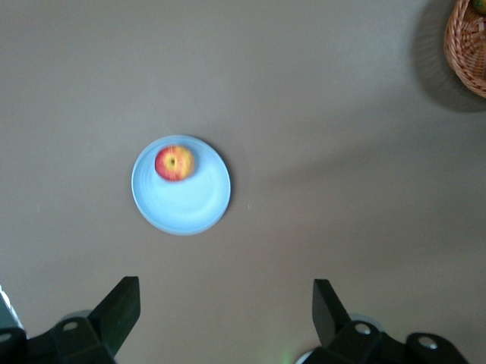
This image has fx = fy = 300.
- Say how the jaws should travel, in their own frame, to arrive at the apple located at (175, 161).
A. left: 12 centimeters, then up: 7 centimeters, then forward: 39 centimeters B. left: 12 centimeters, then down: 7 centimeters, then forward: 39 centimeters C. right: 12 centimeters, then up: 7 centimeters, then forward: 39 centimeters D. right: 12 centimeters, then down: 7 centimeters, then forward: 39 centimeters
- A
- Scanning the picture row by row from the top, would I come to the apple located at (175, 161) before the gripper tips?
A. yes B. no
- A
